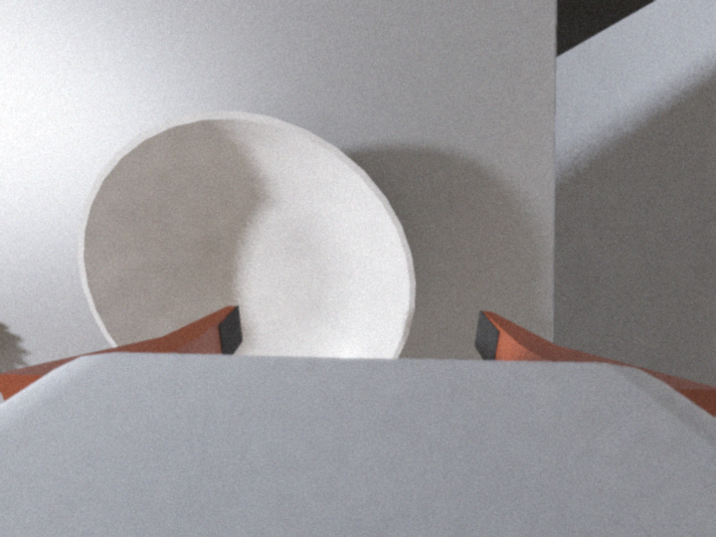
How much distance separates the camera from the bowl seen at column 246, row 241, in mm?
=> That's 182 mm.
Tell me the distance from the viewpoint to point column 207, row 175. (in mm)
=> About 160 mm from the camera.
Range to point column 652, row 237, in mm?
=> Maybe 494 mm.
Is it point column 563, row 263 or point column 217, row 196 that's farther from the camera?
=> That would be point column 563, row 263.
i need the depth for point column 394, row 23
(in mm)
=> The depth is 147 mm.
